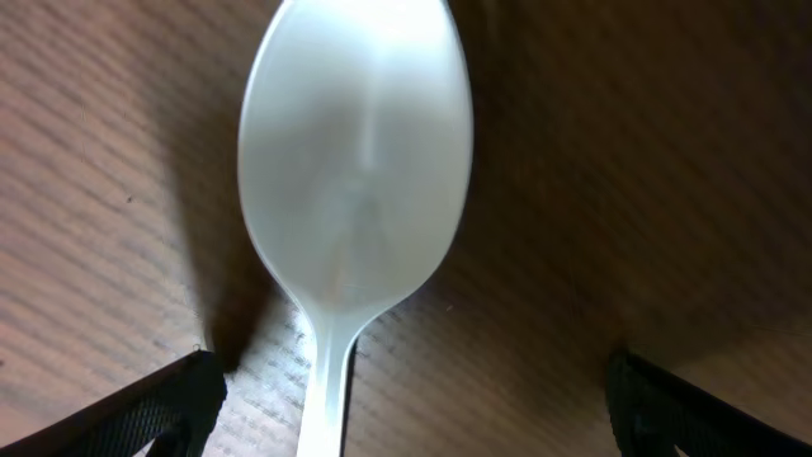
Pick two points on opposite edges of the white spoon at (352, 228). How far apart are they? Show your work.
Real size ≈ 3.8 cm
Edges: (249, 228), (454, 228)
Apparent size = 454 − 249 = 205 px
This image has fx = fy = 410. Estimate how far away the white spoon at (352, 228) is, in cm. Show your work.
Depth = focal length × real size ÷ apparent size = 410 × 3.8 ÷ 205 = 7.6 cm
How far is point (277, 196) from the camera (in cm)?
7.4
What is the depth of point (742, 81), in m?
0.071
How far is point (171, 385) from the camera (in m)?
0.077
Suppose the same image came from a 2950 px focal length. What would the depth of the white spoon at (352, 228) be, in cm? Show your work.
Depth = focal length × real size ÷ apparent size = 2950 × 3.8 ÷ 205 = 54.7 cm
